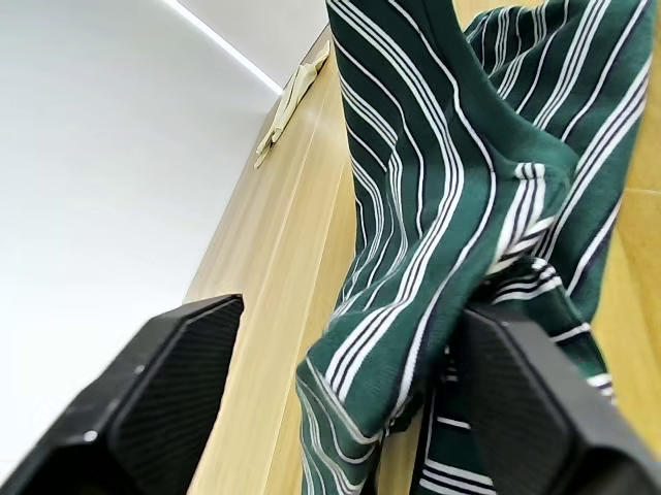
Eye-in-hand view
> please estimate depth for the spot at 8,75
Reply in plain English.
It's roughly 578 mm from the lens.
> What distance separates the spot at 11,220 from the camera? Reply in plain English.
About 536 mm.
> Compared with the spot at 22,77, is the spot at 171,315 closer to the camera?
yes
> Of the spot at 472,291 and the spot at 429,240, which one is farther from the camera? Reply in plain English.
The spot at 429,240, it's more distant.
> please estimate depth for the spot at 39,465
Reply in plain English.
Approximately 43 mm.
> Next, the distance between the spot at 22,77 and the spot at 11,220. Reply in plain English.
Close to 299 mm.
